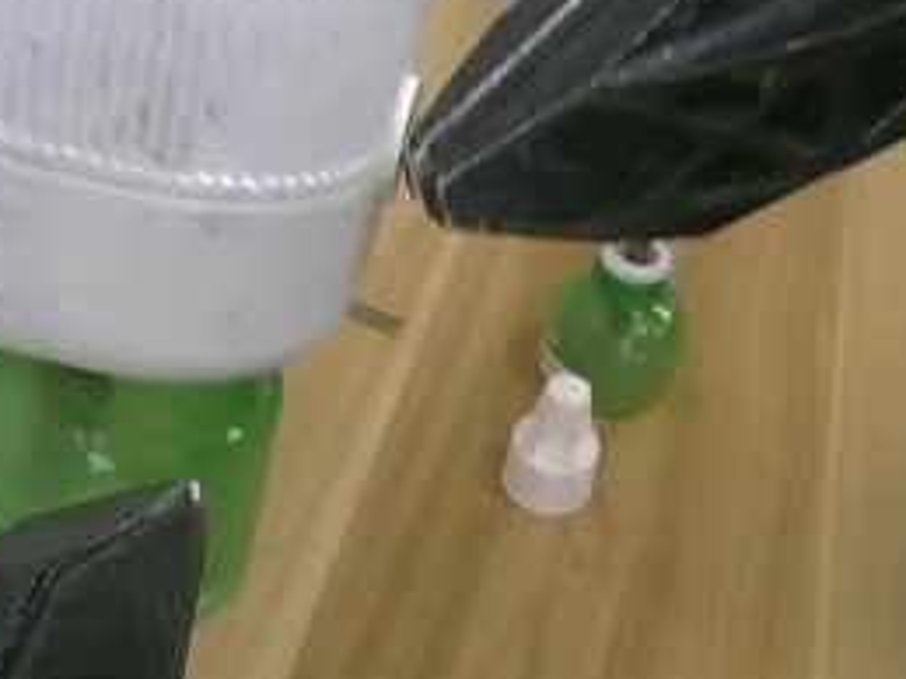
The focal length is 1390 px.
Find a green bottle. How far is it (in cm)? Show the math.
Pixel: (620, 327)
Edge pixels: (573, 281), (677, 370)
Apparent size = √((677 − 573)² + (370 − 281)²) = 137 px
Physical size ≈ 4.4 cm
Distance from the camera = focal length × physical size / apparent size = 1390 × 4.4 / 137 = 44.6 cm
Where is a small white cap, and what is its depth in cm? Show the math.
Pixel: (550, 442)
Edge pixels: (542, 513), (569, 376)
Apparent size = √((569 − 542)² + (513 − 376)²) = 140 px
Physical size ≈ 4.2 cm
Distance from the camera = focal length × physical size / apparent size = 1390 × 4.2 / 140 = 41.7 cm
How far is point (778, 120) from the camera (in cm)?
12.7
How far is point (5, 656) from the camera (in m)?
0.07
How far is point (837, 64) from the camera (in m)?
0.13
